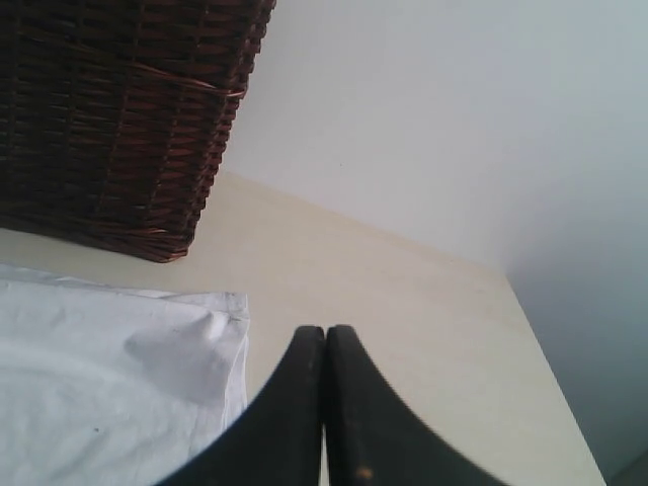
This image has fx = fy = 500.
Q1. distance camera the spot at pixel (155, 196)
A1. 502 mm

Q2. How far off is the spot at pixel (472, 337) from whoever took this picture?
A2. 660 mm

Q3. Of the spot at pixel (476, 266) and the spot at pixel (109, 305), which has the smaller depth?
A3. the spot at pixel (109, 305)

